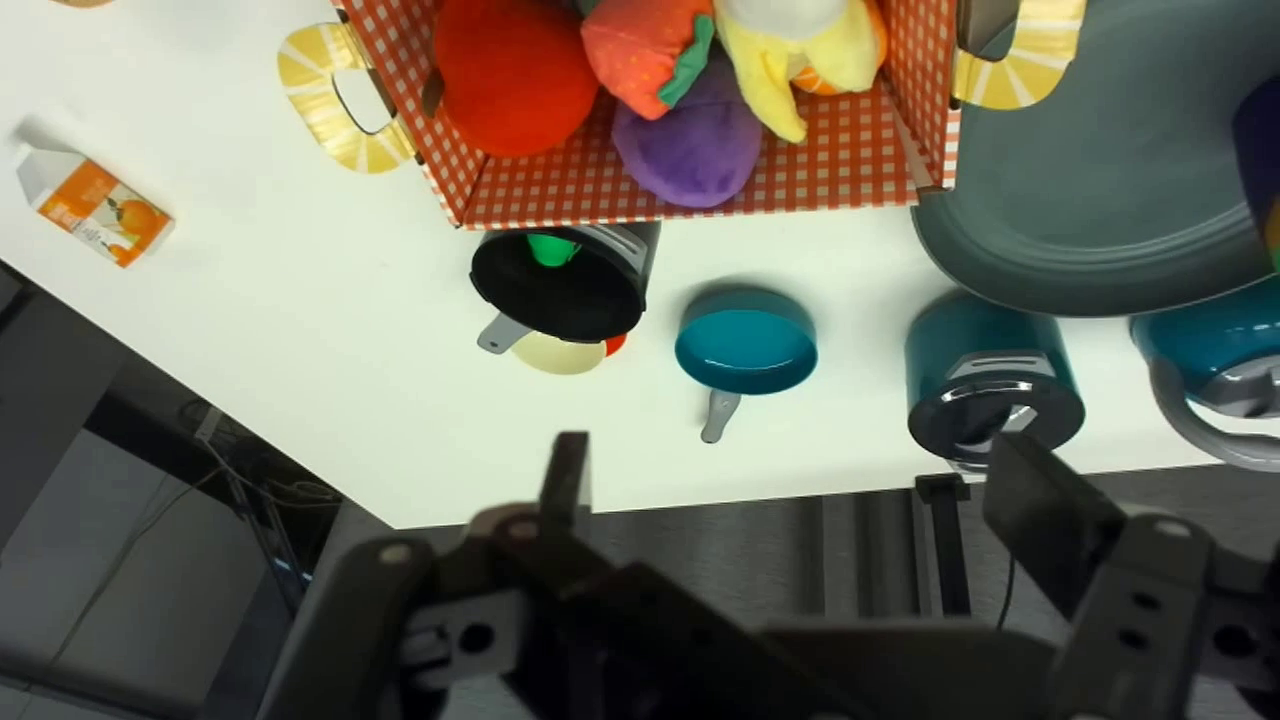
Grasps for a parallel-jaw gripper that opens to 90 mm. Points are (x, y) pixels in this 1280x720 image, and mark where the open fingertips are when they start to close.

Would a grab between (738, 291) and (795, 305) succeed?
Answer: No

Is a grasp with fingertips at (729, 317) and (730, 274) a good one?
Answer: Yes

